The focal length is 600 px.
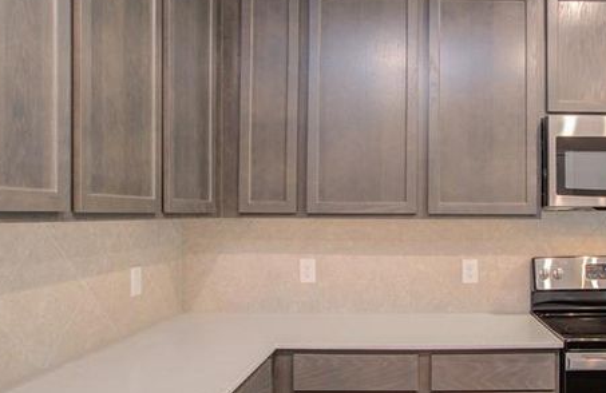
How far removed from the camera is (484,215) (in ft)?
8.07

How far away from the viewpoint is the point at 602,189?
7.59 feet

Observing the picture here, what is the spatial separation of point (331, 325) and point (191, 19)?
135 centimetres

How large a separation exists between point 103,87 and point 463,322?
1700 mm

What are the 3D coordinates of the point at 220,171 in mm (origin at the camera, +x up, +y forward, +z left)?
(102, 2676, 328)

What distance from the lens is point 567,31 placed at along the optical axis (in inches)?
93.9

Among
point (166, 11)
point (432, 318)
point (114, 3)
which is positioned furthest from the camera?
point (432, 318)

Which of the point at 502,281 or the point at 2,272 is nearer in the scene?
the point at 2,272

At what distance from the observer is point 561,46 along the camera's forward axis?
239 centimetres

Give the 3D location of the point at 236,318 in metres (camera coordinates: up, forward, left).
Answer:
(-0.56, 2.86, 0.28)

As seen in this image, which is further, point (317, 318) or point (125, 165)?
point (317, 318)

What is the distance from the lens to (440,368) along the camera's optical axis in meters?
2.22

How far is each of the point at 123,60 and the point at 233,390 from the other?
0.99m

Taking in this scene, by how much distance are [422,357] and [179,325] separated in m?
1.07

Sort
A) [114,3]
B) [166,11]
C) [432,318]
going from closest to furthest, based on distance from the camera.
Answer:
1. [114,3]
2. [166,11]
3. [432,318]

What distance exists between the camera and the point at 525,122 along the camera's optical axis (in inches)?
95.3

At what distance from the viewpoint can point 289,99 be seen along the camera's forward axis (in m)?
2.64

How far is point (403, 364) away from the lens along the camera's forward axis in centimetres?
226

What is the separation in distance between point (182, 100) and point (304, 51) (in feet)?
1.98

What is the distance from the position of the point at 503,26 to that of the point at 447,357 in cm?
139

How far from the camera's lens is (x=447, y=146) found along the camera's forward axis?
2.49m

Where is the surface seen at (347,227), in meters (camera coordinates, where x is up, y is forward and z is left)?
(-0.15, 2.88, -0.22)

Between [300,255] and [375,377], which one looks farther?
[300,255]
